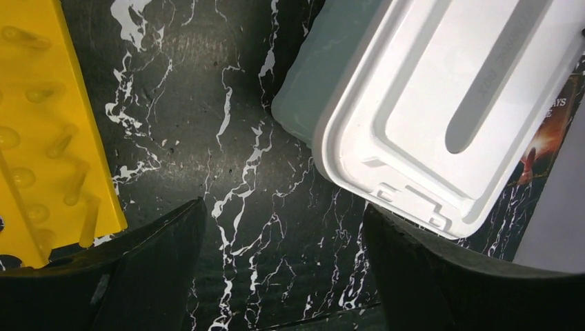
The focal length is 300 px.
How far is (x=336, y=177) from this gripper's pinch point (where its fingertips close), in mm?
52

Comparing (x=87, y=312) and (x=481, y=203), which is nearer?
(x=87, y=312)

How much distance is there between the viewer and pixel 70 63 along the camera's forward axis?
22.1 centimetres

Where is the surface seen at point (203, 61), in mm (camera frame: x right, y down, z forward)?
(-77, -98, 274)

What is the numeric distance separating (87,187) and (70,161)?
0.025m

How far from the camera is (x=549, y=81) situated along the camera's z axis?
25.4 cm

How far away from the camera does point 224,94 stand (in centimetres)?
29.2

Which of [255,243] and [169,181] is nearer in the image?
[169,181]

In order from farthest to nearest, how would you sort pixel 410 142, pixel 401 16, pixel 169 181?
pixel 169 181 → pixel 410 142 → pixel 401 16

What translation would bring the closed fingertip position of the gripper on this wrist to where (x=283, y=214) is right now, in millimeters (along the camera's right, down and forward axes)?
(-3, 39, 219)

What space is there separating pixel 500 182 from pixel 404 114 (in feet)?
0.503

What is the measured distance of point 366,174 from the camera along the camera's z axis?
0.627 feet

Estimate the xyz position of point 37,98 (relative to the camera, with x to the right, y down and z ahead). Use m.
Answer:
(-0.183, -0.051, 0.215)

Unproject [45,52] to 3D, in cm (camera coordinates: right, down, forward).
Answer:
(-17.3, -8.3, 21.1)

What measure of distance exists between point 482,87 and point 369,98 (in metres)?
0.107

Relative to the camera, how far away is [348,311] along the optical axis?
0.490 meters

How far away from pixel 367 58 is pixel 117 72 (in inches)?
7.98

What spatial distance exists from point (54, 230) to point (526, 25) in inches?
15.87

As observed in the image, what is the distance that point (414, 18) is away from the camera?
17.0 centimetres

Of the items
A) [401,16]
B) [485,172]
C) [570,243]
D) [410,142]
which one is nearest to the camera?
[401,16]

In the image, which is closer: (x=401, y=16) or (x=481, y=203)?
(x=401, y=16)

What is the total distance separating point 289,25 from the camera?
0.299 meters

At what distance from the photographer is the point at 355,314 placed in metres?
0.503

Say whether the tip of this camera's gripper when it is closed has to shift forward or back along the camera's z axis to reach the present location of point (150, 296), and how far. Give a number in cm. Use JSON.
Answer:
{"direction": "back", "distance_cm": 6.1}

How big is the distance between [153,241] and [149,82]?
0.211 metres

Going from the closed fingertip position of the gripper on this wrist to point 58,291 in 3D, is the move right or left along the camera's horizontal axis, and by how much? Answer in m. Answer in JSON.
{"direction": "left", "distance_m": 0.039}

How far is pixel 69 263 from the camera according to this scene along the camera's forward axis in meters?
0.070
